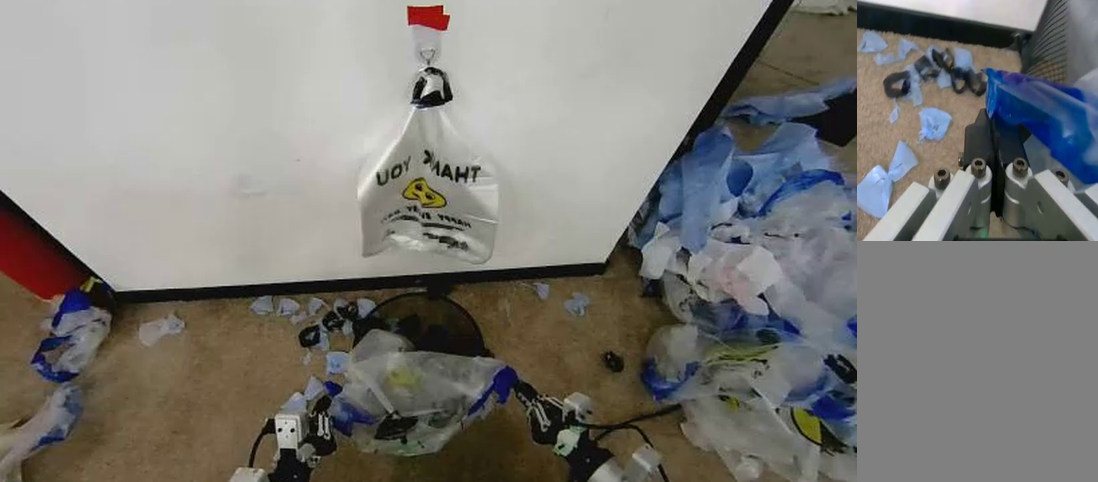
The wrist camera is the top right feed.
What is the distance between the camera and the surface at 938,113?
0.357 meters
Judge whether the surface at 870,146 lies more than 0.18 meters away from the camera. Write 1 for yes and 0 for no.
1
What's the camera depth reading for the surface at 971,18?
0.448 meters
